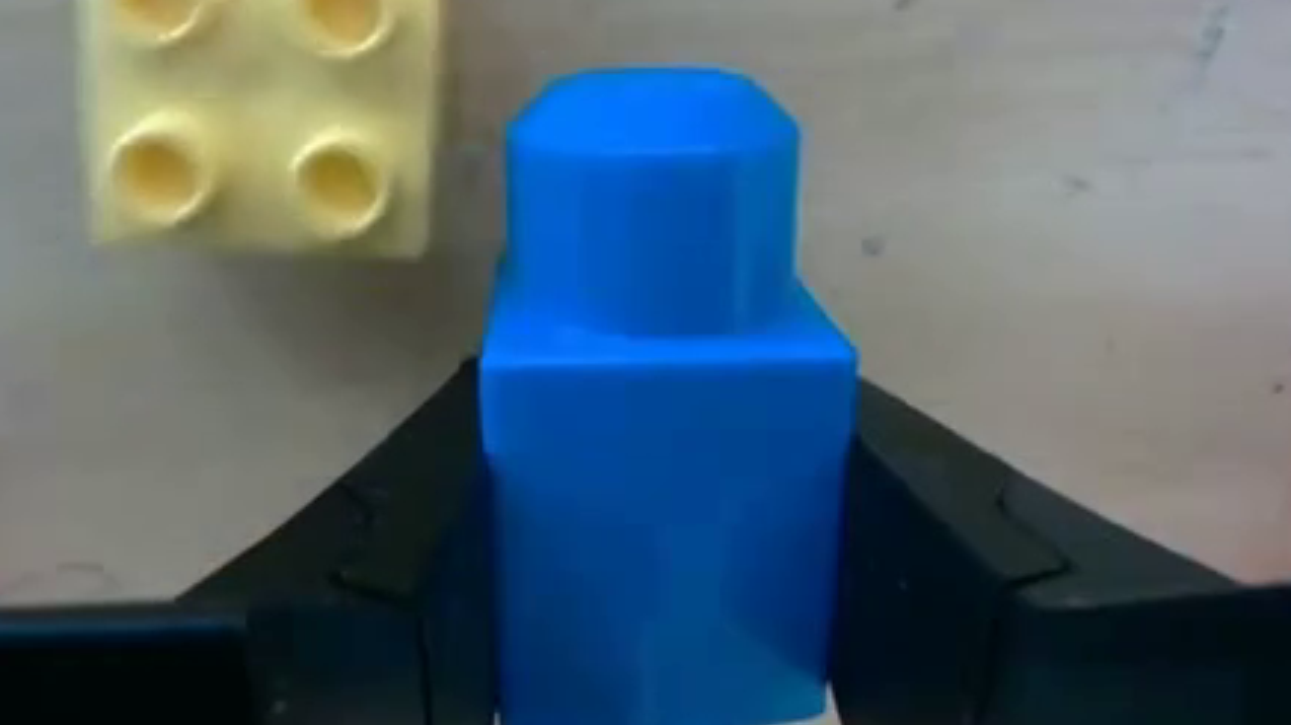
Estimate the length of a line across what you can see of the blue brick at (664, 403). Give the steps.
Actual span ≈ 3.1 cm
Opposite edges: (484, 403), (851, 403)
Apparent span = 851 − 484 = 367 px
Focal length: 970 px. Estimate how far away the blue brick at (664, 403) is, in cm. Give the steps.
Depth = focal length × actual span / apparent span = 970 × 3.1 / 367 = 8.2 cm
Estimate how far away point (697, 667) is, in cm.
8.6
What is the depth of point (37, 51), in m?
0.10
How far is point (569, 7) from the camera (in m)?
0.11
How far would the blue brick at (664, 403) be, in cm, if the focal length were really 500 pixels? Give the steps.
Depth = focal length × actual span / apparent span = 500 × 3.1 / 367 = 4.2 cm
